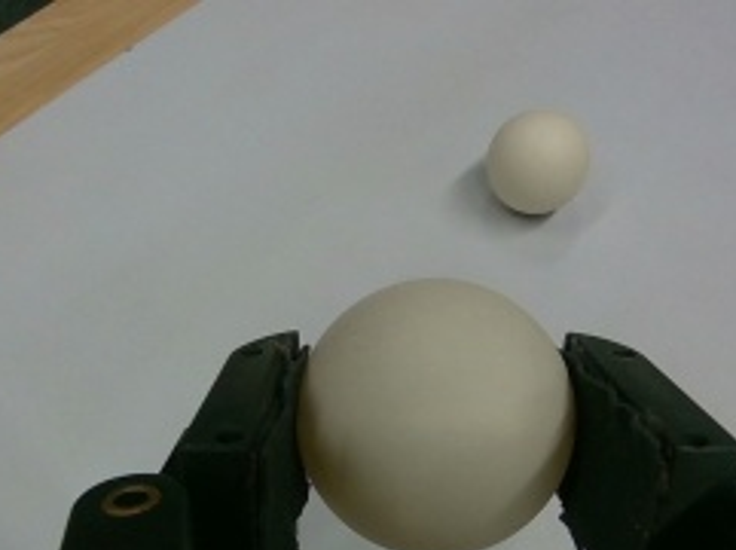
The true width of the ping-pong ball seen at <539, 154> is 1.5 in.
